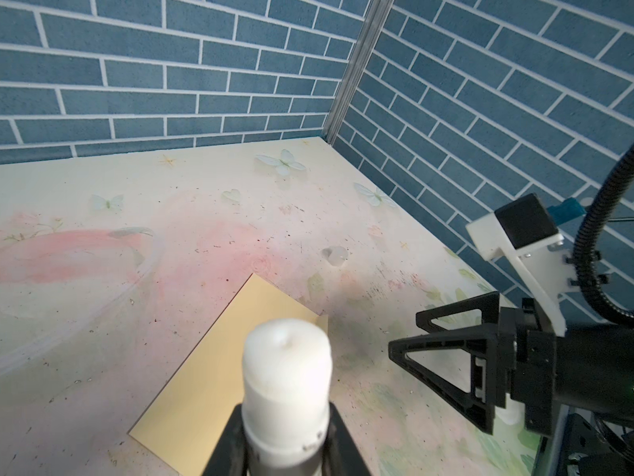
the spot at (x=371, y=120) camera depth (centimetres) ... 76.2
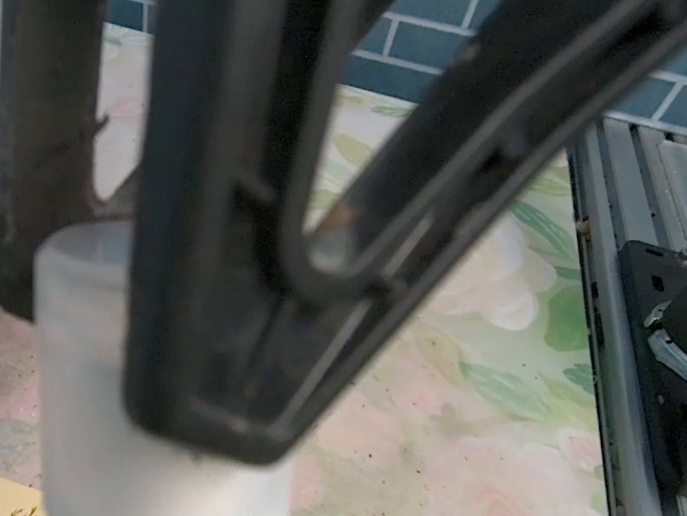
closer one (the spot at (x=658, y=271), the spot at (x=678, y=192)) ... spot at (x=658, y=271)
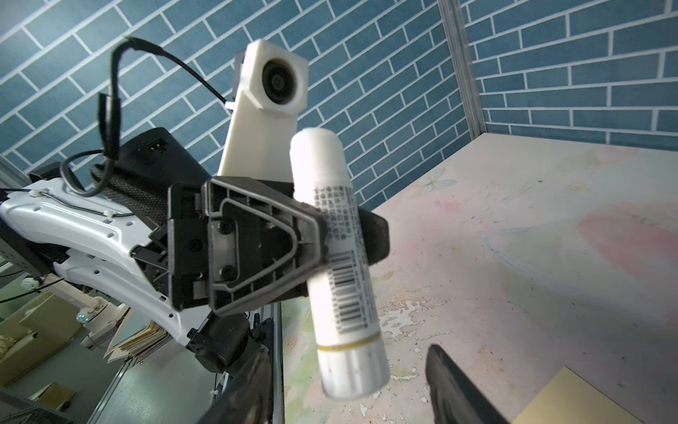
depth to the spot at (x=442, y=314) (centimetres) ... 36.1
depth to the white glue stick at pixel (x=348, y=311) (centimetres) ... 7.9
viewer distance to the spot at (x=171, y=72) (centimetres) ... 50.4
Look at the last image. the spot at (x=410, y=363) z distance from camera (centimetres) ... 33.1
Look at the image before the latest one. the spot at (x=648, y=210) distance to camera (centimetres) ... 56.7
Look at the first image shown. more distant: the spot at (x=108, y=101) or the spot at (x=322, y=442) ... spot at (x=108, y=101)
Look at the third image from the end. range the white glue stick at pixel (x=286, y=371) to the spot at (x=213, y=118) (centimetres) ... 59.5
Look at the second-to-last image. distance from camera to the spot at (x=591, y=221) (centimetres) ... 54.6
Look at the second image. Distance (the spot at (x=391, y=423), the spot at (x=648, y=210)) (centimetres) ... 33.2
